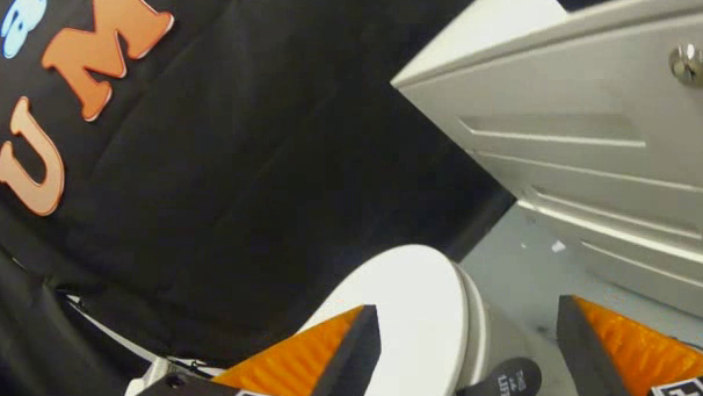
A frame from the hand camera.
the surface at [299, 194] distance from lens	111.5 cm
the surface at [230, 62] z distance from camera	93.3 cm
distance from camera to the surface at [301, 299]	129.3 cm
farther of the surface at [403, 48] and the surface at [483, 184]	The surface at [483, 184]
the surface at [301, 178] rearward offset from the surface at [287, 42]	16.1 cm
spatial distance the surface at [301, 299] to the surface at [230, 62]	88.7 cm
